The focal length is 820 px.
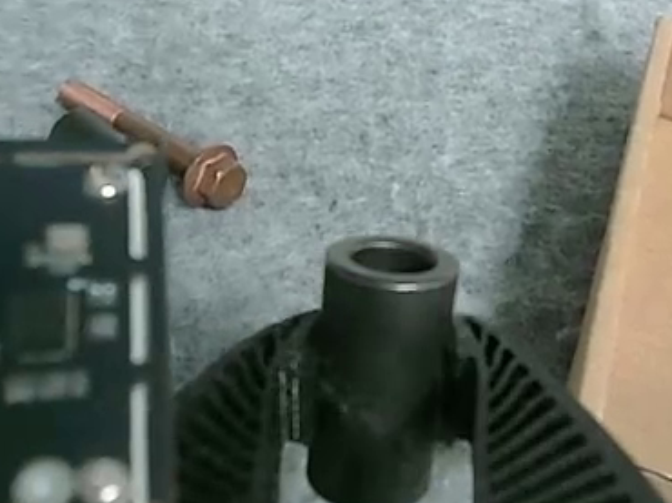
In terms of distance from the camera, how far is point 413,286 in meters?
0.114

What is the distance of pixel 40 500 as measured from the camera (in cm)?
6.7

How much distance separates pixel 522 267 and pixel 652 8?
15.1cm

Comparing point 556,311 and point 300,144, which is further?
point 300,144

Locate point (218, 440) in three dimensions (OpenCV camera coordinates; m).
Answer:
(-0.013, 0.021, 0.098)

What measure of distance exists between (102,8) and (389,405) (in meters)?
0.237

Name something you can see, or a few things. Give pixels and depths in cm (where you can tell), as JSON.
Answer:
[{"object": "loose bolt", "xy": [157, 140]}, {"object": "black sleeve", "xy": [389, 367], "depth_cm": 11.7}]

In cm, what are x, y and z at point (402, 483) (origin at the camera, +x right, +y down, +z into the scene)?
(1.0, 3.4, 12.3)

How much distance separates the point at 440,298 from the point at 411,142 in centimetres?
15.4

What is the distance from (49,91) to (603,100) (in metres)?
0.188

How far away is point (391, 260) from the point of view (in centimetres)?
13.1

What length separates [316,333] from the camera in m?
0.123

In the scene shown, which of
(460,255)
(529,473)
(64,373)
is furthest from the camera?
(460,255)

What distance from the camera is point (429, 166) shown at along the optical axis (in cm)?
25.9

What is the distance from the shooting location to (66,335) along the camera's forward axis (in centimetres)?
6.9

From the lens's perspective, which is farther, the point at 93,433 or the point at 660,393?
the point at 660,393

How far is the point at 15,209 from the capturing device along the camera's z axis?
7.0 cm

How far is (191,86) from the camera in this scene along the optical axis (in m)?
0.280
